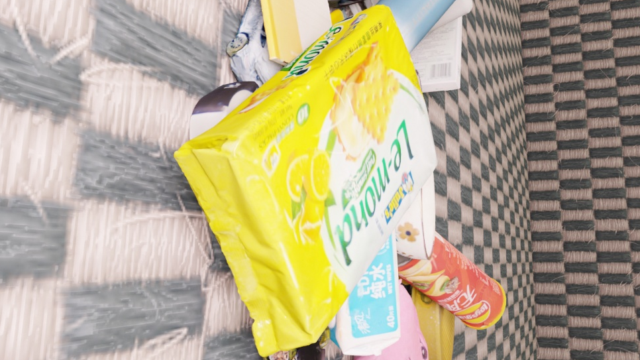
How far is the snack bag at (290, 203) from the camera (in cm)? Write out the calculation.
Edges: (385, 6), (262, 355)
True size parallel to the image plane ≈ 27.2 cm
Size in the image = sqrt((385 - 262)^2 + (355 - 6)^2) = 370 px
Focal length ≈ 610 px
Distance = focal length * true size / size in the image = 610 * 27.2 / 370 = 44.8 cm
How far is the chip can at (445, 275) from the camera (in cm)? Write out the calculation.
Edges: (411, 259), (493, 324)
True size parallel to the image plane ≈ 12.9 cm
Size in the image = sqrt((493 - 411)^2 + (324 - 259)^2) = 105 px
Distance = focal length * true size / size in the image = 610 * 12.9 / 105 = 74.9 cm
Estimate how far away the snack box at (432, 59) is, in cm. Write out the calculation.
Edges: (450, 22), (450, 90)
True size parallel to the image plane ≈ 10.6 cm
Size in the image = 90 - 22 = 68 px
Distance = focal length * true size / size in the image = 610 * 10.6 / 68 = 95.1 cm
